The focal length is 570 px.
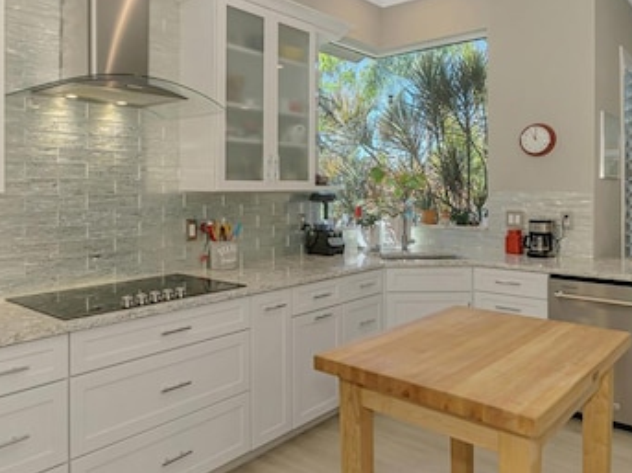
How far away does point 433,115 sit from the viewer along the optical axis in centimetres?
453

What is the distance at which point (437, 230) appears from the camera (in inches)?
175

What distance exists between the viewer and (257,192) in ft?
11.3

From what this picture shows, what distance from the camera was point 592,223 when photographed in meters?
3.74

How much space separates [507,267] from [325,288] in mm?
1186

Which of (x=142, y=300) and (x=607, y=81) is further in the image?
(x=607, y=81)

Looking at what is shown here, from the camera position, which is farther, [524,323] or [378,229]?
[378,229]

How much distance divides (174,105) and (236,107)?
39 centimetres

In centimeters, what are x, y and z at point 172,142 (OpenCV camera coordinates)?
(-79, -52, 301)

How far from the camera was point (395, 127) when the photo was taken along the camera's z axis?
15.2ft

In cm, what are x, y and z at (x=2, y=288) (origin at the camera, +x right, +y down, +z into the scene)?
(-133, 22, 232)

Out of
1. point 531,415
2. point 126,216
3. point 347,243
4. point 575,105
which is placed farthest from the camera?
point 347,243

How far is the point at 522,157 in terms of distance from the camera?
13.1 ft

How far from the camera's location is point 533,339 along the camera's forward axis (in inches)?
74.6

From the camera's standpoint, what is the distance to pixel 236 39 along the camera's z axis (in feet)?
9.90

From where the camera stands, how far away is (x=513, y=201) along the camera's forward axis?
4.05 meters

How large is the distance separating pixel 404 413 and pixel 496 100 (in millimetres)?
3079

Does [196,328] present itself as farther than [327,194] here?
No

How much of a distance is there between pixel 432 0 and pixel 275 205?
2.07 meters

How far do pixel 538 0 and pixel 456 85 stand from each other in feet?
2.74

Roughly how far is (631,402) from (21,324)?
3122mm

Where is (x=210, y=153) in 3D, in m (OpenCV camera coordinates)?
(-0.56, -0.44, 2.95)

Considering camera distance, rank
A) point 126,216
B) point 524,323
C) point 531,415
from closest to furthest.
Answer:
point 531,415
point 524,323
point 126,216
